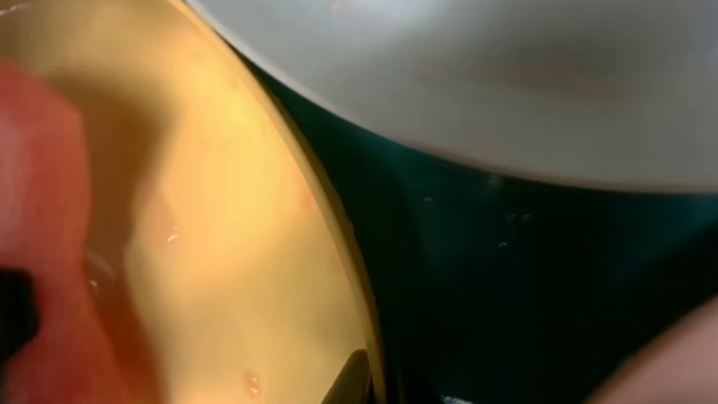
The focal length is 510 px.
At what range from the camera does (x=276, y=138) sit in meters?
0.100

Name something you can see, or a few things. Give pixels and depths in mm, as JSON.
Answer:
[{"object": "light blue plate", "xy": [543, 24], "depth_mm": 75}]

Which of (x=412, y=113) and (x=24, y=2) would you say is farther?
(x=24, y=2)

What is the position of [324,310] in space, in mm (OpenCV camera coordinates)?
(-7, 21, 100)

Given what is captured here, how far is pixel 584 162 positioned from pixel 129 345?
107 mm

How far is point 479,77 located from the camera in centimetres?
8.1

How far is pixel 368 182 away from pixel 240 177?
0.028 m

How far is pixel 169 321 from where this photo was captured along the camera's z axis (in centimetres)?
11.8

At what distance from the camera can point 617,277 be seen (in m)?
0.083

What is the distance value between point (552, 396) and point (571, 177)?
0.144 ft

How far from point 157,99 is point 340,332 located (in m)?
0.063

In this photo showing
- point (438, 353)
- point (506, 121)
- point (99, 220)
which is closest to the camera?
point (506, 121)

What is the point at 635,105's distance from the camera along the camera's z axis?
72mm

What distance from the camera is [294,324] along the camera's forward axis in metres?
0.104

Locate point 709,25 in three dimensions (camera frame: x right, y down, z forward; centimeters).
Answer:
(5.0, -2.5, 6.9)

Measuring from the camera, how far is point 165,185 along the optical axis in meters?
0.113

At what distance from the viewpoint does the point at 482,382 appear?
3.78 inches

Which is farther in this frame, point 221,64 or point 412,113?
point 221,64
